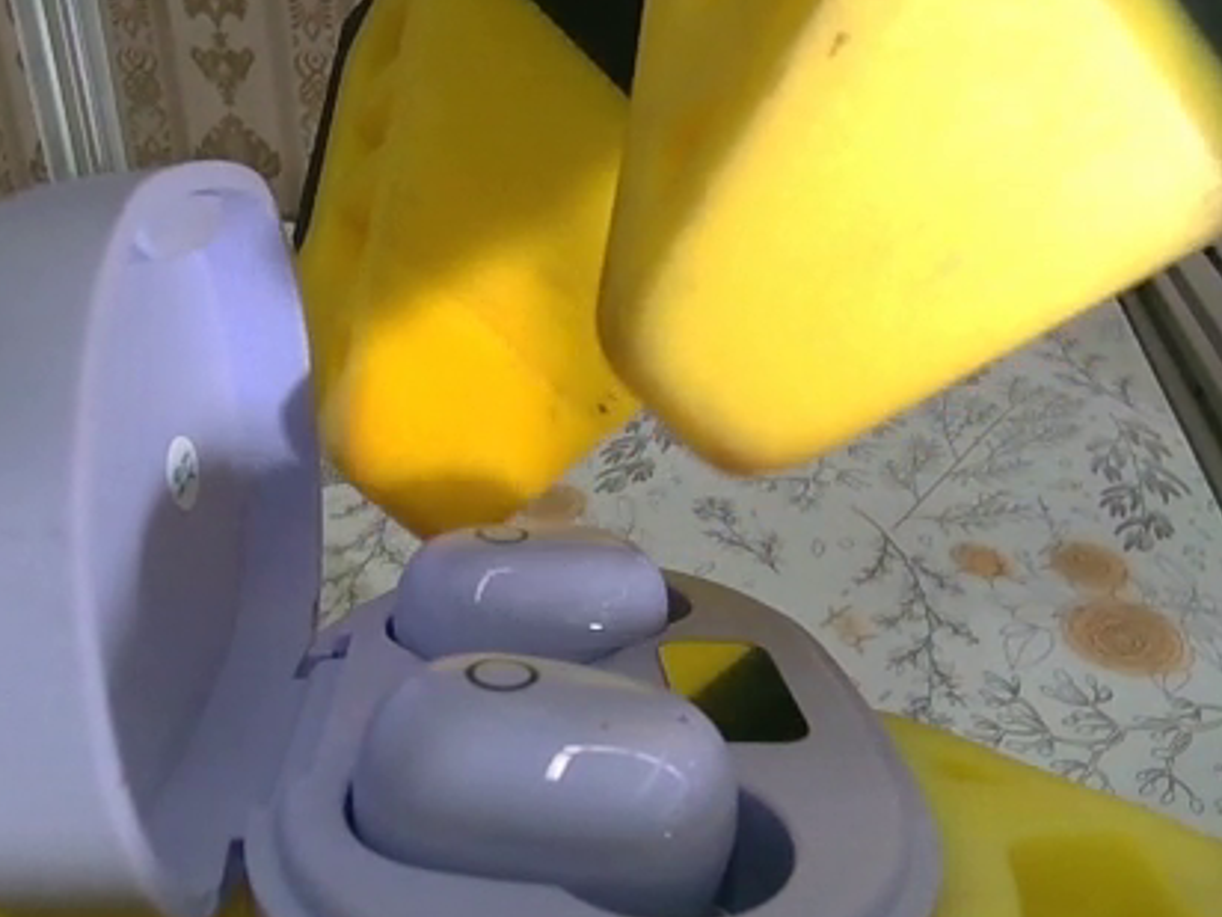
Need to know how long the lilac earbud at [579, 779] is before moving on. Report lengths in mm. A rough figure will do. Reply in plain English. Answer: Best guess, 20mm.
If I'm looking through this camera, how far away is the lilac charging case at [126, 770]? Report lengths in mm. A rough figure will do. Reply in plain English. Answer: 51mm from the camera.
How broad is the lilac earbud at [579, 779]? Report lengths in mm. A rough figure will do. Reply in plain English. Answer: Roughly 12mm.
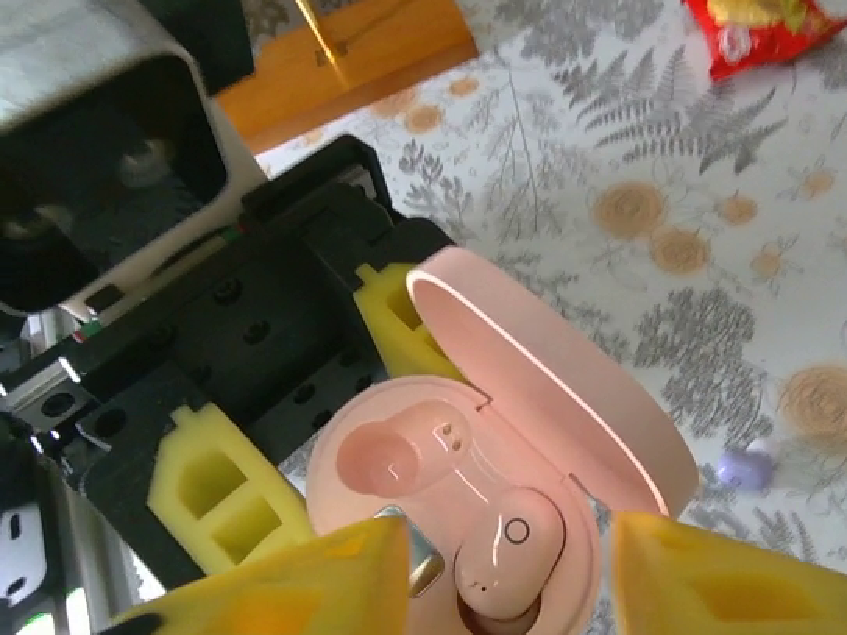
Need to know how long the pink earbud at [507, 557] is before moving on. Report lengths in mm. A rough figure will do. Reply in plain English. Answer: Best guess, 22mm.
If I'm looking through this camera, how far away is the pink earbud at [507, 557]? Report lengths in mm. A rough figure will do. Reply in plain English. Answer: 99mm from the camera.
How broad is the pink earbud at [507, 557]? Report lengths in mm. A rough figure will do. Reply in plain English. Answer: Roughly 15mm.
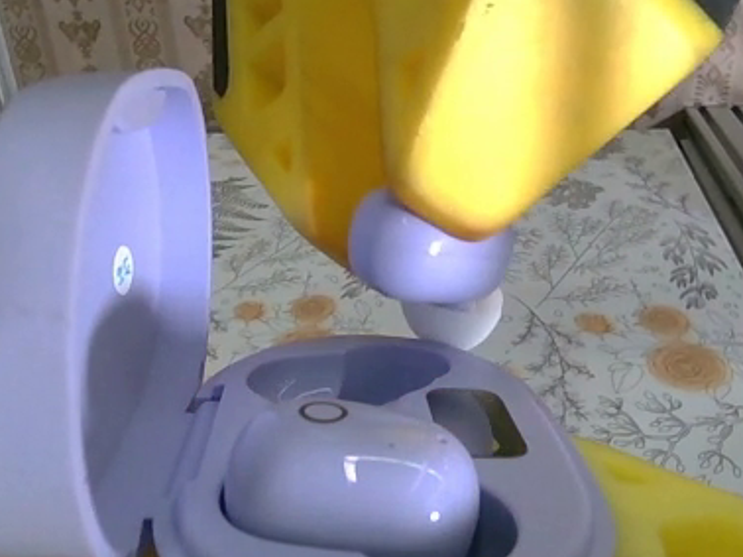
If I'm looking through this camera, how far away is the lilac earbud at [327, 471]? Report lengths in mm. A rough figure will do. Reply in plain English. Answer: 59mm from the camera.
